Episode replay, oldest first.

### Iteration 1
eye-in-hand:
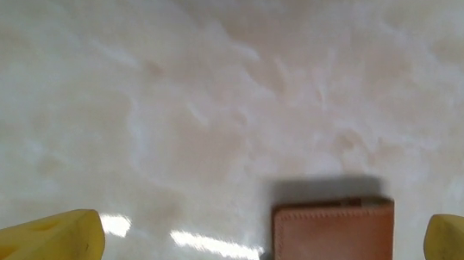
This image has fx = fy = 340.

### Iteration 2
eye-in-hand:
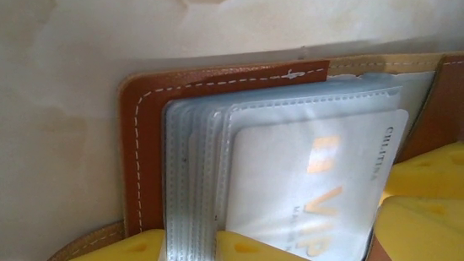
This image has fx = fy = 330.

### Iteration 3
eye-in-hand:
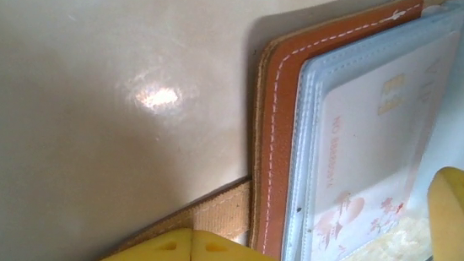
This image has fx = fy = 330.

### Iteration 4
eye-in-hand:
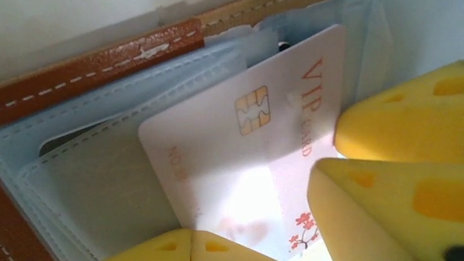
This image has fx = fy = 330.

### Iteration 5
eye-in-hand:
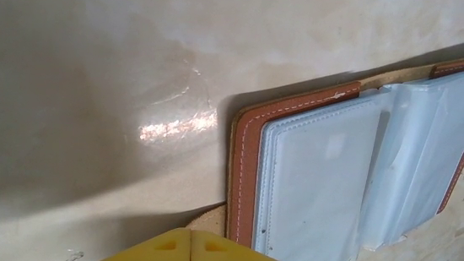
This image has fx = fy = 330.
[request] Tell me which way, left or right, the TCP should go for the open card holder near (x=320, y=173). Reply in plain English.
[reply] Relative to the gripper, the open card holder near (x=320, y=173) is on the right.
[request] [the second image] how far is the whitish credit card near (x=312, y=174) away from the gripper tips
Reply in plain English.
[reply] The separation between the fingertips and the whitish credit card near (x=312, y=174) measures 39 mm.
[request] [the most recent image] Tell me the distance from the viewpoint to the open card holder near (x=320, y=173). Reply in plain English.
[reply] The camera is separated from the open card holder near (x=320, y=173) by 132 mm.
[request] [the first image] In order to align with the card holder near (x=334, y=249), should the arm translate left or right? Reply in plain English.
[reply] With the gripper as reference, the card holder near (x=334, y=249) sits to the right.
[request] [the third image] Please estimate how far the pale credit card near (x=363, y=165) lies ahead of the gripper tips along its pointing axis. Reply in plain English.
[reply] Moving straight along its axis, the tool tip reaches the level of the pale credit card near (x=363, y=165) after 25 mm.
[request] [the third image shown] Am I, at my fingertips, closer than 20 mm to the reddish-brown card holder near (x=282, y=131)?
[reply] nope
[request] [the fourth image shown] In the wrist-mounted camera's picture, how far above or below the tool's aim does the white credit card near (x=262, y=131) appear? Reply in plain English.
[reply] From the hand camera's perspective, the white credit card near (x=262, y=131) is offset from the gripper centerline by 34 mm up.
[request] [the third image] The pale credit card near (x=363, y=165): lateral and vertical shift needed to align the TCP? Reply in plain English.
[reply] For the TCP to aim directly at the pale credit card near (x=363, y=165), the required in-plane correction is 58 mm to the right and 11 mm up.
